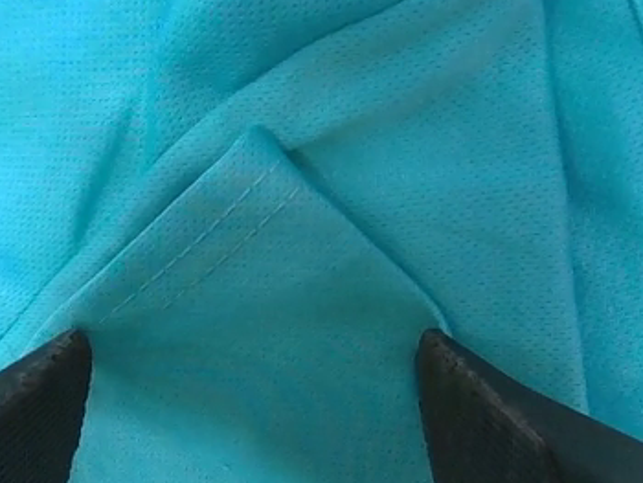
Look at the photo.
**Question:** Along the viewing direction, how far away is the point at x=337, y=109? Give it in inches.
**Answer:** approximately 5.1 inches

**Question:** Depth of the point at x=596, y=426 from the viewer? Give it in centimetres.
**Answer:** approximately 9.7 centimetres

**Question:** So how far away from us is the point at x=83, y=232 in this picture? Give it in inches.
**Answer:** approximately 5.6 inches

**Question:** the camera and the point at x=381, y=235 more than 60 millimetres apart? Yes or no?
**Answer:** yes

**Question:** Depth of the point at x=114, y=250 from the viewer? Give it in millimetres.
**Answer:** approximately 139 millimetres

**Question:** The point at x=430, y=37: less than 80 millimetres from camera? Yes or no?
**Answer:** no

